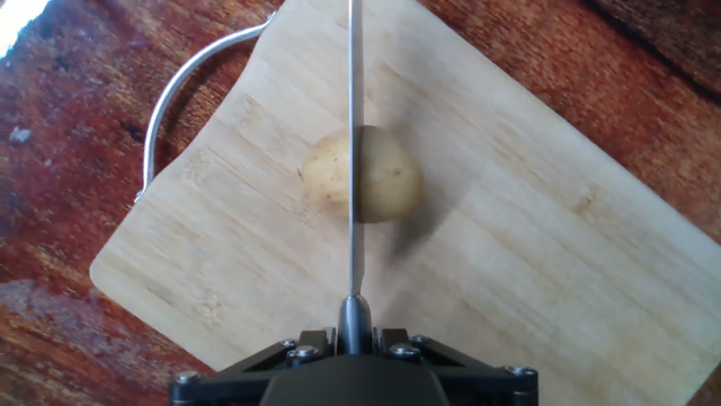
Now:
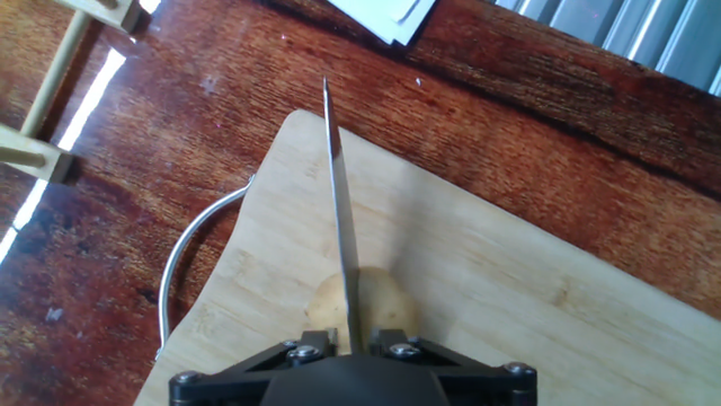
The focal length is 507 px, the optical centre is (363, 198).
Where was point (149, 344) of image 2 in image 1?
[128, 186]
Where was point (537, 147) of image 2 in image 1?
[591, 45]
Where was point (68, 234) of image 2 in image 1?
[45, 44]
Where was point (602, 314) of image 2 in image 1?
[621, 230]
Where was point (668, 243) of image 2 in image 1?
[698, 172]
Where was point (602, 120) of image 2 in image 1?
[663, 28]
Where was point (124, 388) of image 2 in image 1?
[94, 229]
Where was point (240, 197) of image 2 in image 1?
[253, 38]
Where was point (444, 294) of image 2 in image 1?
[464, 184]
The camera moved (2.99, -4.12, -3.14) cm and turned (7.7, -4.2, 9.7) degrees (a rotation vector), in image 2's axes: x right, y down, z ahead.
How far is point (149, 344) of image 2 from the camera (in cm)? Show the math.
Same point in image 1: (128, 186)
Lens distortion: small
Corrected for the turn = (128, 186) rotated by (-7.7, 4.2, -9.7) degrees = (176, 289)
Disparity in y = 289 - 344 = -55 px
Pixels from centre = 289 - 198 = 91 px
Depth = (focal length * move down - pixels from centre * move ahead) / disparity = (507 * (-4.12) - 91 * (-3.14)) / (-55) = (-2088.84 - (-285.74)) / (-55) = -1803.1 / (-55) = 32.8 cm
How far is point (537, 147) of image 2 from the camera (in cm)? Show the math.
Same point in image 1: (591, 45)
Lens distortion: small
Corrected for the turn = (591, 45) rotated by (-7.7, 4.2, -9.7) degrees = (604, 74)
Disparity in y = 74 - 147 = -73 px
Pixels from centre = 74 - 198 = -124 px
Depth = (focal length * move down - pixels from centre * move ahead) / disparity = (507 * (-4.12) - (-124) * (-3.14)) / (-73) = (-2088.84 - 389.36) / (-73) = -2478.2 / (-73) = 33.9 cm
